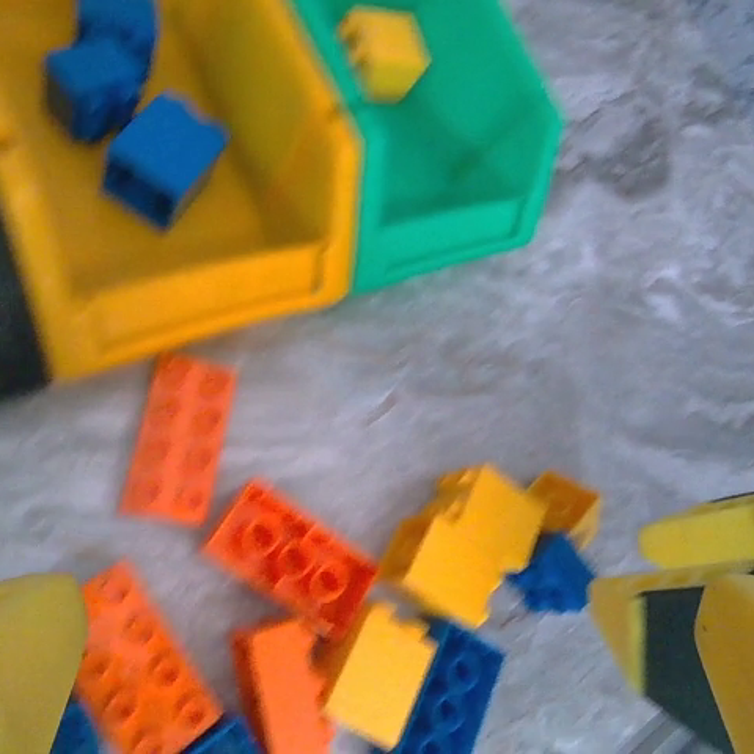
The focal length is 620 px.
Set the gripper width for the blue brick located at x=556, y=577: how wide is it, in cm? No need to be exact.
The breadth of the blue brick located at x=556, y=577 is about 3 cm.
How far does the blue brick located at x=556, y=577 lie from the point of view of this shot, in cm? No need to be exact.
In camera coordinates, the blue brick located at x=556, y=577 has a depth of 27 cm.
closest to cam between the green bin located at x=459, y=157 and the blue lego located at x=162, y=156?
Between the green bin located at x=459, y=157 and the blue lego located at x=162, y=156, the lens is nearest to the blue lego.
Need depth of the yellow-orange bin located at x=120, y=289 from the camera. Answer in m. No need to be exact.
The yellow-orange bin located at x=120, y=289 is at a depth of 0.21 m.
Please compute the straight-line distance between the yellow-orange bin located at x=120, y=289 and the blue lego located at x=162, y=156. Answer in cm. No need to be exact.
The Euclidean distance from the yellow-orange bin located at x=120, y=289 to the blue lego located at x=162, y=156 measures 7 cm.
